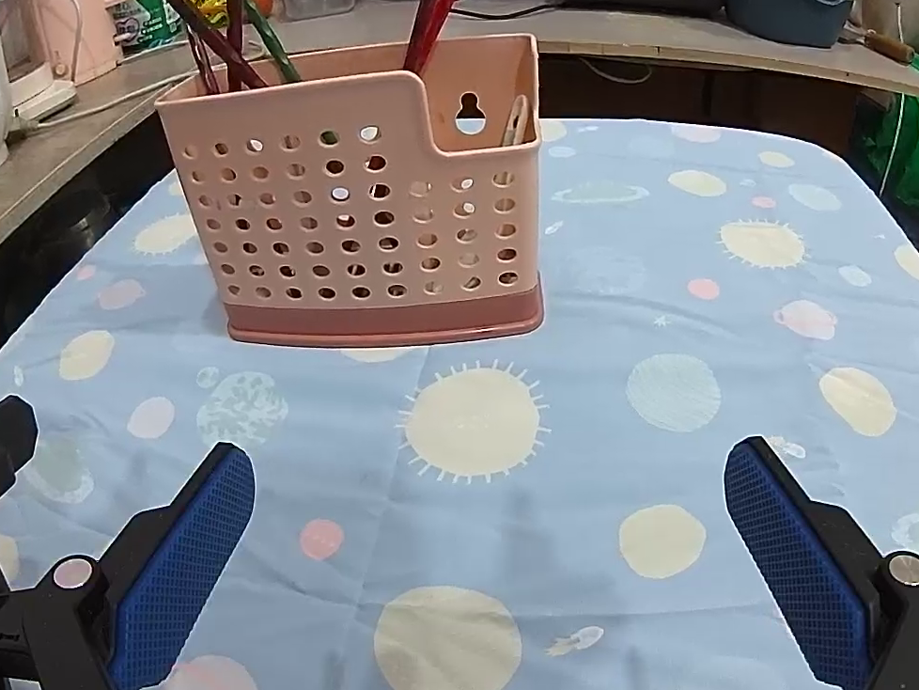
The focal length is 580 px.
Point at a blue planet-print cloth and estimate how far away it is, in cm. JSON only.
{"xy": [675, 389], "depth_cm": 27.2}
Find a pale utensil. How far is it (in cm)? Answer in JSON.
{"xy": [517, 123], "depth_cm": 29.2}
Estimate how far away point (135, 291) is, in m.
0.361
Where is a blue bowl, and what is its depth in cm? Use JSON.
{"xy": [787, 4], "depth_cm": 69.7}
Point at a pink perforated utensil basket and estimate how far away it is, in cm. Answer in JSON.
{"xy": [365, 211], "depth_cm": 26.6}
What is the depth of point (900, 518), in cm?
19.8
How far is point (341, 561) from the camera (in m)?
0.211
